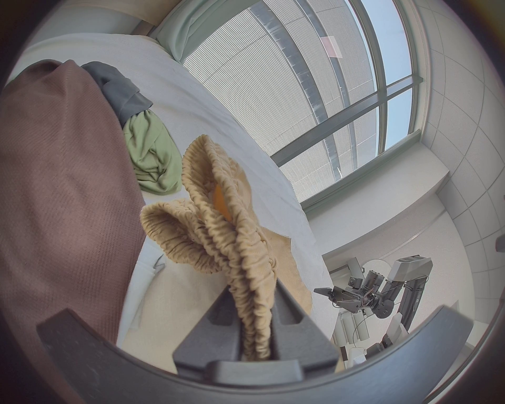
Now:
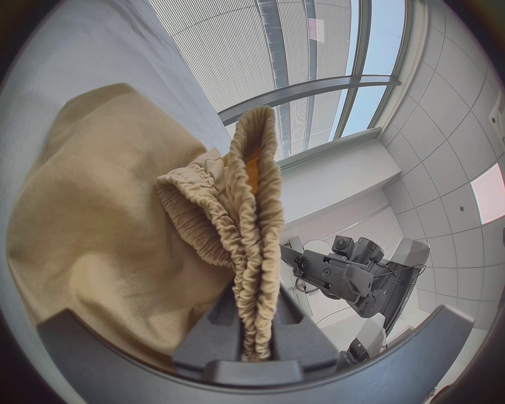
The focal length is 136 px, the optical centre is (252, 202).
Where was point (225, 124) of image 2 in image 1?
[280, 167]
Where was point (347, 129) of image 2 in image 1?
[388, 139]
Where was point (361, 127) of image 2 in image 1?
[402, 135]
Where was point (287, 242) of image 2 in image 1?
[344, 264]
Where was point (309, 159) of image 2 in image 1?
[359, 179]
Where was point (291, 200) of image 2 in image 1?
[346, 222]
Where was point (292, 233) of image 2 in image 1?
[350, 255]
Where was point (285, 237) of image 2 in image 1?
[342, 259]
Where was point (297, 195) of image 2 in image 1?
[351, 216]
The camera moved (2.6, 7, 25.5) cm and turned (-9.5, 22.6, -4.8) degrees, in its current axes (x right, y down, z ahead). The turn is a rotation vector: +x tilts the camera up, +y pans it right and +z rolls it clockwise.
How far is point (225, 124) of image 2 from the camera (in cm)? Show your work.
Match in image 1: (280, 167)
Lens distortion: too large to triangulate
Depth by eye ≈ 116.7 cm
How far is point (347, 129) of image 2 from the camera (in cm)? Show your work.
Match in image 1: (388, 139)
Lens distortion: too large to triangulate
Depth by eye ≈ 183.1 cm
